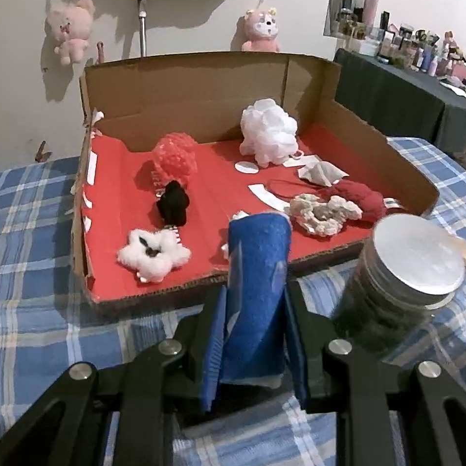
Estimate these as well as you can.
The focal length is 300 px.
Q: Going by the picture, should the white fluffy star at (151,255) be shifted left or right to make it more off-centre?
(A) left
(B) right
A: A
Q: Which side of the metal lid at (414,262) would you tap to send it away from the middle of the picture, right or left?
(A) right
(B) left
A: B
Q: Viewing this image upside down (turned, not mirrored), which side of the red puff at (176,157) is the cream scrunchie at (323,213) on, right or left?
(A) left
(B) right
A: A
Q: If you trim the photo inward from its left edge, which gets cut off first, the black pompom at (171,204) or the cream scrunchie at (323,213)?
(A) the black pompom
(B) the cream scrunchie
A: A
